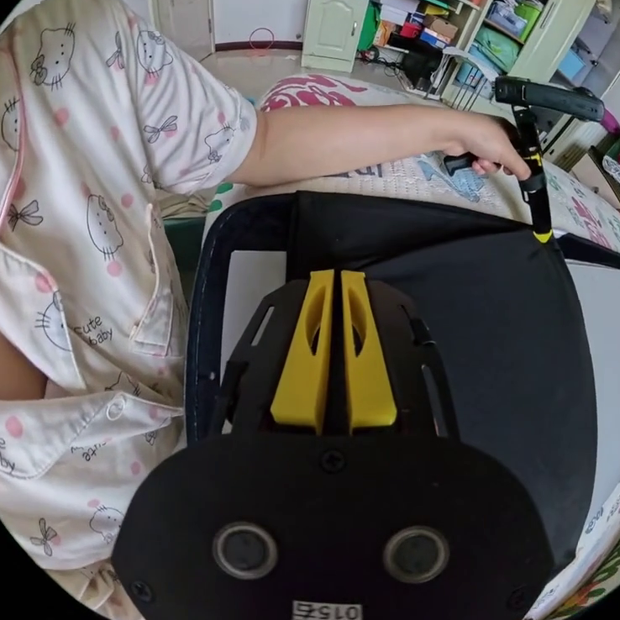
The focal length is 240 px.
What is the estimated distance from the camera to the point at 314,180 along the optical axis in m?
0.245

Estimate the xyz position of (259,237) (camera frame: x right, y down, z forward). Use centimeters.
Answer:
(-4.9, -6.8, 21.6)

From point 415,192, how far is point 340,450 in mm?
295

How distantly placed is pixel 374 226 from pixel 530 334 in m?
0.216

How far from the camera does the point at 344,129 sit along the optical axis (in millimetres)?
196

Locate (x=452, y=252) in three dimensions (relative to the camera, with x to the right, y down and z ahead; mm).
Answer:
(147, -57, 213)

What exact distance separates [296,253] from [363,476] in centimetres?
18.4

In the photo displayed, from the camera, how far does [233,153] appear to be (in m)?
0.191

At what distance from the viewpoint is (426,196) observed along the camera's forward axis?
9.91 inches

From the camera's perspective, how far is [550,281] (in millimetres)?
212

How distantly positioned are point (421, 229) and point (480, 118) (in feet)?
0.534

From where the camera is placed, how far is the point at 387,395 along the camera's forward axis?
0.066m

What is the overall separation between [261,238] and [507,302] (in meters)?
0.268

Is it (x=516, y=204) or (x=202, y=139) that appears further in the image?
(x=516, y=204)

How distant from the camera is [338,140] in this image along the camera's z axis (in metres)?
0.202

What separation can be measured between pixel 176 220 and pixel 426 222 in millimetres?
510

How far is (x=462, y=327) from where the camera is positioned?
194 millimetres

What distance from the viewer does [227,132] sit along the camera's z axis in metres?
0.175

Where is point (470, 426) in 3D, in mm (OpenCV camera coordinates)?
(137, 108, 168)

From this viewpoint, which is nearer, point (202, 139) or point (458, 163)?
point (202, 139)
